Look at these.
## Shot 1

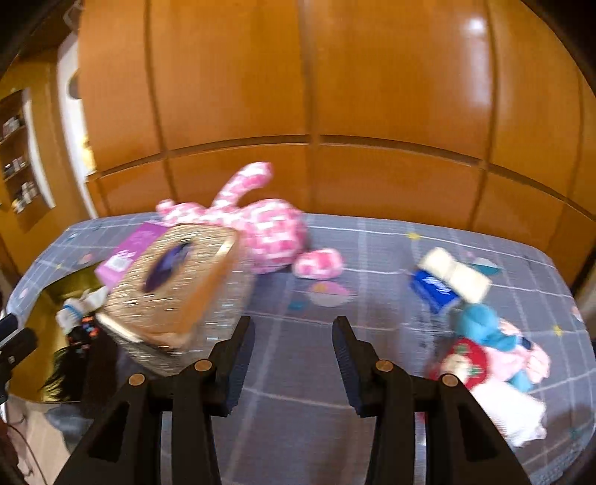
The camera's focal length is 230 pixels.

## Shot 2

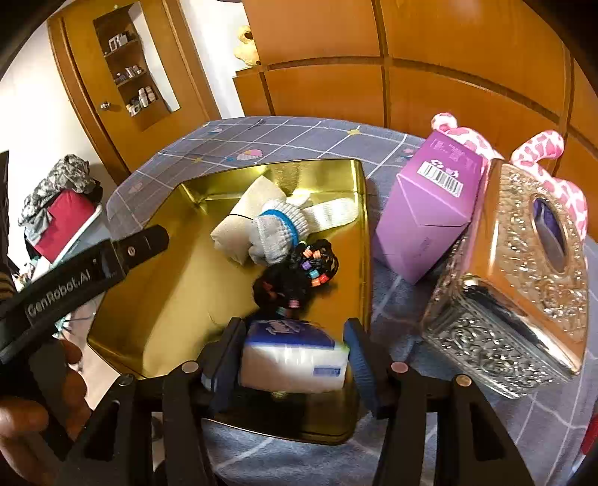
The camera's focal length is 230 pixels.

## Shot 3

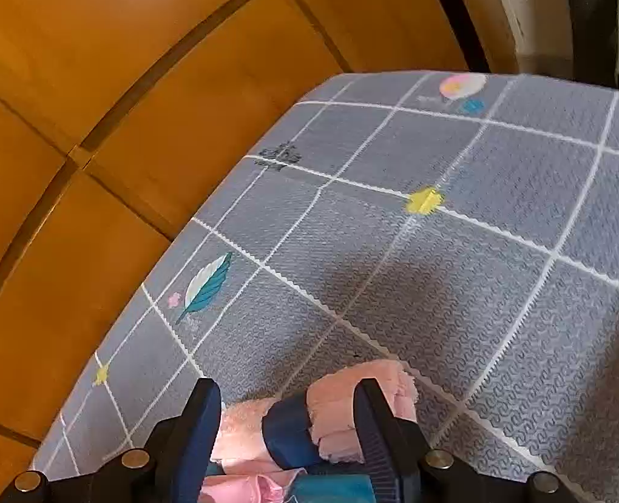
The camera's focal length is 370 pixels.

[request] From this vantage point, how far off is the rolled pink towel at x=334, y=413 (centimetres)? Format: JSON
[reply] {"value_cm": 17.2}
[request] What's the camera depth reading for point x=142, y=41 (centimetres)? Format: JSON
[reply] {"value_cm": 37.5}
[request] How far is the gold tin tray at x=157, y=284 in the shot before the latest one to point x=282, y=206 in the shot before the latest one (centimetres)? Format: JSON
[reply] {"value_cm": 19.4}
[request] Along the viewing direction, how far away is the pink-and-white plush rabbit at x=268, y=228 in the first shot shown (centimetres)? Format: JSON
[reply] {"value_cm": 27.3}
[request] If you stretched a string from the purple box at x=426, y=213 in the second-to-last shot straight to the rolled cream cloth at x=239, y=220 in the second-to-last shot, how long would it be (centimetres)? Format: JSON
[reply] {"value_cm": 18.3}
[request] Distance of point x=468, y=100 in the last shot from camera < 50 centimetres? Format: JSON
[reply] {"value": true}
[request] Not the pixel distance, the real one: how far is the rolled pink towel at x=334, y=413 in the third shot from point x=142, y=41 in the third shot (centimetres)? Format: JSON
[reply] {"value_cm": 45.4}
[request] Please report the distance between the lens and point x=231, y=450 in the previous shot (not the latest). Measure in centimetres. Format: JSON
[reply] {"value_cm": 14.0}
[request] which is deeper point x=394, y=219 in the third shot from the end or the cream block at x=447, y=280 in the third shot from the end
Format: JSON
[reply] {"value": "point x=394, y=219 in the third shot from the end"}
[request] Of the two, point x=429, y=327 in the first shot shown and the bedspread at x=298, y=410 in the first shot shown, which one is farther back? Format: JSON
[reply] {"value": "point x=429, y=327 in the first shot shown"}
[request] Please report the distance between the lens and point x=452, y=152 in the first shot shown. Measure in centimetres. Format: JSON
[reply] {"value_cm": 35.1}
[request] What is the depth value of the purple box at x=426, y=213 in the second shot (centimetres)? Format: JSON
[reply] {"value_cm": 13.6}
